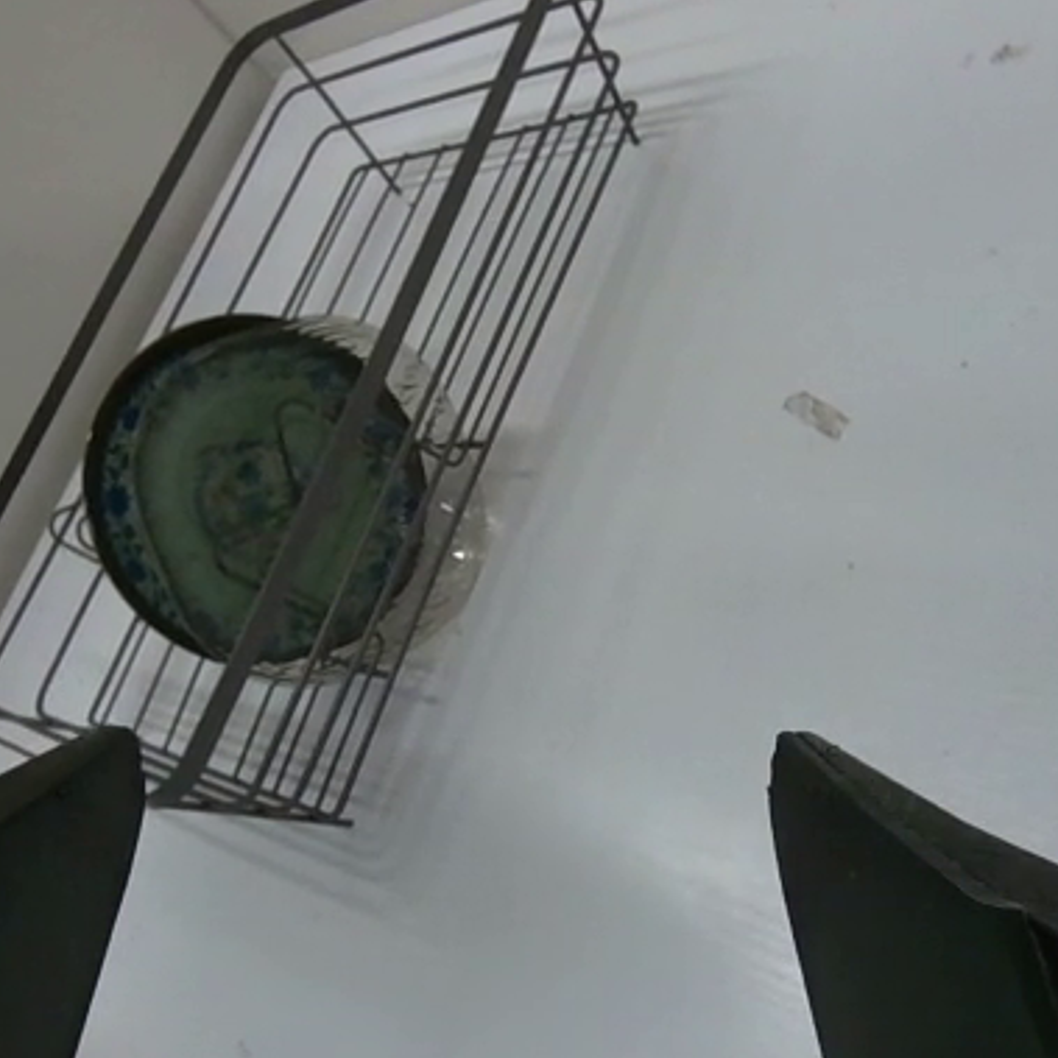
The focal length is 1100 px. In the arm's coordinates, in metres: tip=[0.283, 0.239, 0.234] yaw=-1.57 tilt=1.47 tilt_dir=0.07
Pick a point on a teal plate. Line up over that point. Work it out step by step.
Teal plate: pixel (210, 434)
Going straight down, the gripper lands at: (956, 1038)
Error right in the picture ~ -0.211 m
Error up in the picture ~ 0.243 m
Picture right, in the arm's axes = (cos(yaw), sin(yaw)) = (cos(-1.57), sin(-1.57)) = (0.001, -1.000)
Picture up, in the arm's axes = (-sin(yaw), cos(yaw)) = (1.000, 0.001)
Move = error right * picture right + error up * picture up = -0.211 * (0.001, -1.000) + 0.243 * (1.000, 0.001) = (0.243, 0.211) m
Target = tip + move = (0.283, 0.239) + (0.243, 0.211) = (0.526, 0.450) m
Length of the move = sqrt(0.243**2 + 0.211**2) = 0.322 m
Already lined up (within 0.02 m)? 0.322 >= 0.02, so no
